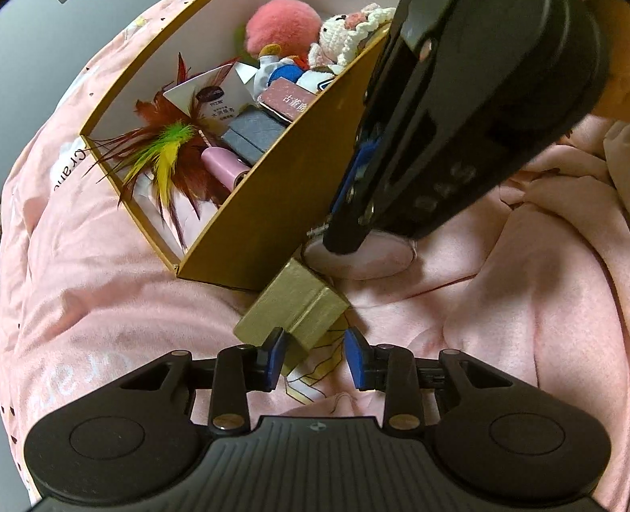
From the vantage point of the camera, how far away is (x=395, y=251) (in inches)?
6.72

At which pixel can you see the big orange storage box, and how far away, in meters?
(275, 188), 0.175 meters

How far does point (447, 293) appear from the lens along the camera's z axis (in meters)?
0.199

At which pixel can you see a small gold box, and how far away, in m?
(293, 306), 0.175 m

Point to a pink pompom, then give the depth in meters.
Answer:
(282, 25), 0.240 meters

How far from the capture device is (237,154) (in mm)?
204

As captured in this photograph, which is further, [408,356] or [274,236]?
[274,236]

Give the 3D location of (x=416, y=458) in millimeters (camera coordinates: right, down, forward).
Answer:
(20, 39, 46)

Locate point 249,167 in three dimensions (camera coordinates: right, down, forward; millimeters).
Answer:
(-46, -62, 199)

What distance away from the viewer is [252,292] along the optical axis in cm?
23.2

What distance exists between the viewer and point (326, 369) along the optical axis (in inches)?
8.12

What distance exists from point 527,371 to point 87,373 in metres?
0.216

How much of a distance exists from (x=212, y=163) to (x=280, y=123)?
5.6cm

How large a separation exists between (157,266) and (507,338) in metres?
0.223

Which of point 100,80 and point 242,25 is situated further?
point 100,80

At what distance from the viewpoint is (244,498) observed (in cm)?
3.7

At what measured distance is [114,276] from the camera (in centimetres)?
17.8

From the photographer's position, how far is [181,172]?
186 mm

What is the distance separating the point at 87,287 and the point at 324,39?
0.970ft

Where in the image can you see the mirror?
[364, 256]

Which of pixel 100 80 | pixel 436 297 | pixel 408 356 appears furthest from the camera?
pixel 100 80
